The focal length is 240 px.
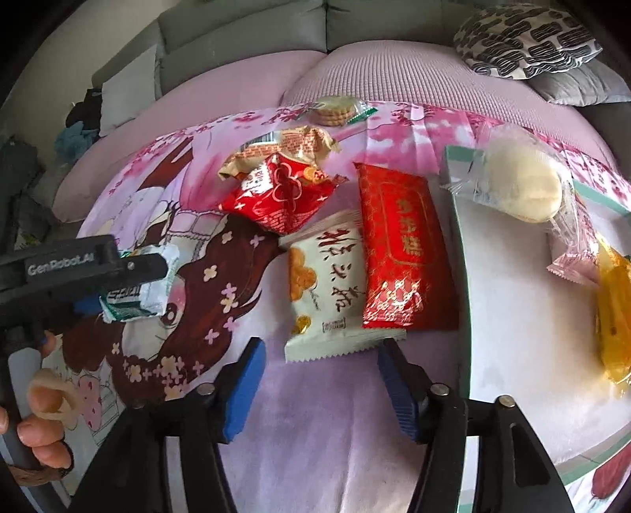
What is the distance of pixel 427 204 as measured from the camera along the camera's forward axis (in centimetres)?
14.4

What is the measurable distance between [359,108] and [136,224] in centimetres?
27.4

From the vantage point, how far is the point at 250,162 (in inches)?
6.59

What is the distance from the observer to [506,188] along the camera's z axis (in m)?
0.103

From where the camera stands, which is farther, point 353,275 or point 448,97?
point 448,97

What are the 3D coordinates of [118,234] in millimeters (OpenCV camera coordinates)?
(-232, -50, 205)

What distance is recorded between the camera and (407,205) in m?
0.140

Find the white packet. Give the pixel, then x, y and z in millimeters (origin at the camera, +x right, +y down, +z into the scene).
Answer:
[331, 292], at (6, 8, 128)

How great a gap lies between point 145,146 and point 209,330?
42.9 centimetres

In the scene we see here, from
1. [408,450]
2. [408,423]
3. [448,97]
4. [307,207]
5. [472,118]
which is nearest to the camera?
[408,423]

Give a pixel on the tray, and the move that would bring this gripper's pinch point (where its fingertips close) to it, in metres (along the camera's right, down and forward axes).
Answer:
(513,316), offset (0.116, -0.014, -0.018)

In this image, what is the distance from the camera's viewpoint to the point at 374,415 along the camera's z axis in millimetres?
109

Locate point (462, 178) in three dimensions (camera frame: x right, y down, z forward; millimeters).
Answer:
(91, -64, 126)

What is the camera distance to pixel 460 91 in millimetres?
233

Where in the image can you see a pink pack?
(572, 261)

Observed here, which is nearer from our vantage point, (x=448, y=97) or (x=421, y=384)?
(x=421, y=384)

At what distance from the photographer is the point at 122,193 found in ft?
0.827

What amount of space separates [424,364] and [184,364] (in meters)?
0.152

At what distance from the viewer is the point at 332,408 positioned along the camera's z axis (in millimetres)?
115

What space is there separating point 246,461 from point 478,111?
44.6 centimetres

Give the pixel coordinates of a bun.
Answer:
[525,186]
